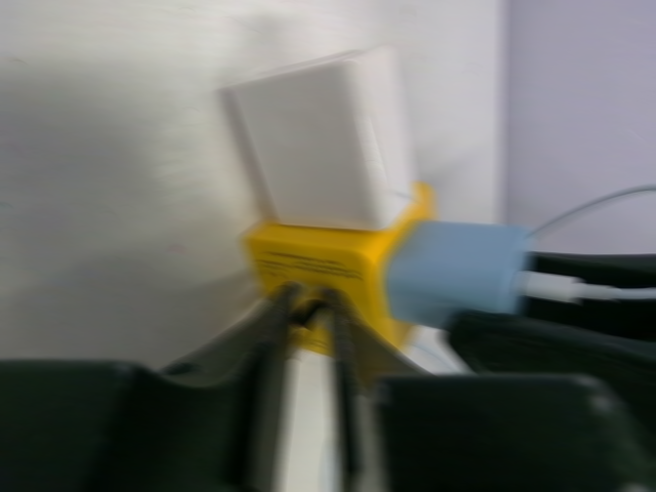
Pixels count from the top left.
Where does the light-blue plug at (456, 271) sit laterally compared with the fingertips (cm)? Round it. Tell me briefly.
Roughly 5cm to the right for the light-blue plug at (456, 271).
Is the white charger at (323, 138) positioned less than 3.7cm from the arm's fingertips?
Nope.
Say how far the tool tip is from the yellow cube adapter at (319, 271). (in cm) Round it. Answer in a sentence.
The fingertips are 1cm from the yellow cube adapter at (319, 271).
